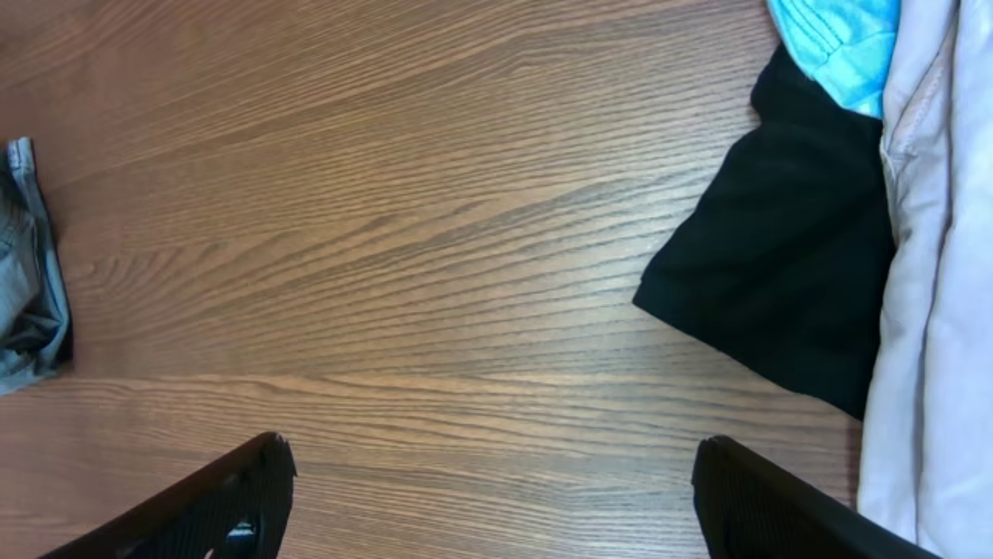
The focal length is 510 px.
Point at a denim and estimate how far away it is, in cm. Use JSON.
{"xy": [840, 33], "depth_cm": 24.1}
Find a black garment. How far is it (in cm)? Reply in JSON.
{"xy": [764, 280], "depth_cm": 26.8}
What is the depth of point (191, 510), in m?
0.065
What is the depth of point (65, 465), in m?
0.561
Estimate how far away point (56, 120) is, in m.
0.527
